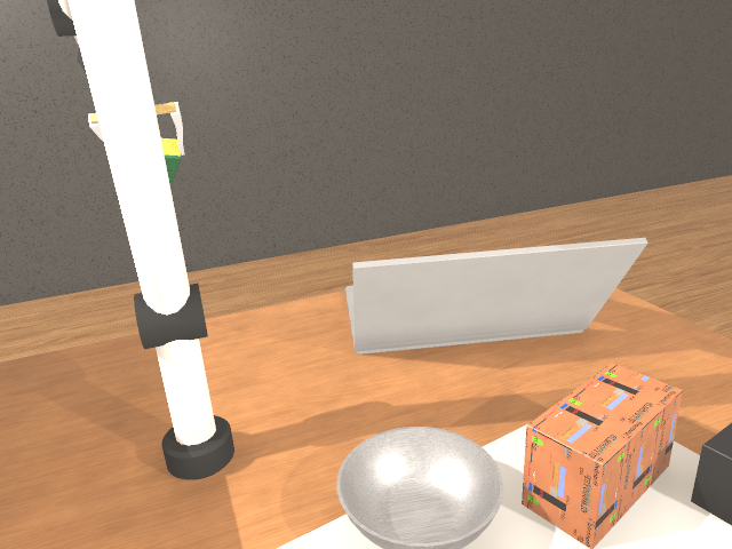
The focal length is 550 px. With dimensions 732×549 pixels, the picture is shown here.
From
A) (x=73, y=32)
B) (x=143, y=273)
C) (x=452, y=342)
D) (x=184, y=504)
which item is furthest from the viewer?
(x=452, y=342)

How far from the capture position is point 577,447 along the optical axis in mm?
447

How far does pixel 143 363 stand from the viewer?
0.796 m

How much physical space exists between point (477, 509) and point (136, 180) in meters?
0.399

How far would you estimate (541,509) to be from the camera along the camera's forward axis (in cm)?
49.3

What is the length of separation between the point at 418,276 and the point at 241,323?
14.98 inches

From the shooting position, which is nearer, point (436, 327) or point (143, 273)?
point (143, 273)

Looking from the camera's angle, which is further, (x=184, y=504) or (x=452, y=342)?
(x=452, y=342)

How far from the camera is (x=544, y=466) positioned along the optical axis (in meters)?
0.475

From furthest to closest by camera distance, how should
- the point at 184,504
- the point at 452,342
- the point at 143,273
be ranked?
1. the point at 452,342
2. the point at 184,504
3. the point at 143,273

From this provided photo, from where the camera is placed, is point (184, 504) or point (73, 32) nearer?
point (184, 504)

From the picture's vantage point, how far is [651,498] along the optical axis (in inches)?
20.09

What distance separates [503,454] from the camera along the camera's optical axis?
1.888 feet

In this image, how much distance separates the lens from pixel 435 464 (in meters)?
0.540

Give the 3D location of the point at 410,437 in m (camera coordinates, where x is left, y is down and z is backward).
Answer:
(-0.044, 0.162, -0.547)

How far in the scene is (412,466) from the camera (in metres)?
0.543

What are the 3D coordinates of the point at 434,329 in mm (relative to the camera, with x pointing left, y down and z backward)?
(-92, 75, -751)

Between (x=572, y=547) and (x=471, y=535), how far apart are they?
105mm

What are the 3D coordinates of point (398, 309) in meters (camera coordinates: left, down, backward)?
(-0.041, 0.044, -0.693)

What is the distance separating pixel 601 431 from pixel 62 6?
0.700m

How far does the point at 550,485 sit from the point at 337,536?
0.191 m

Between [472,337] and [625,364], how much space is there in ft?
0.653

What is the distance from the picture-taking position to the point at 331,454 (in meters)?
0.591
